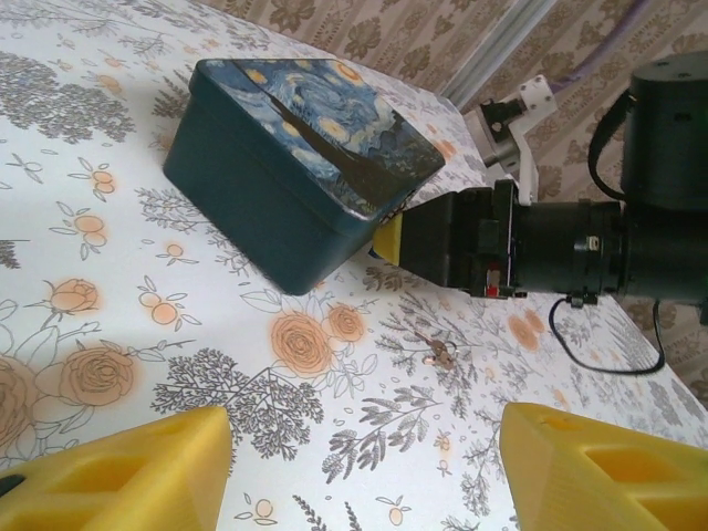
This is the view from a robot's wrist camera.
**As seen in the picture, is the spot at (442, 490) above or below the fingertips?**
Below

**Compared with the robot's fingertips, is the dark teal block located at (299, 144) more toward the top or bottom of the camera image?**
Top

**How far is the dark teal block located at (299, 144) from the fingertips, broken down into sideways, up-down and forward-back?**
Left 0.034 m, then up 0.027 m, then forward 0.175 m

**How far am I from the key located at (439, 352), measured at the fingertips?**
About 0.246 m

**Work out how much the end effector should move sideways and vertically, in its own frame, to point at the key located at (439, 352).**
Right 0.062 m, then down 0.132 m

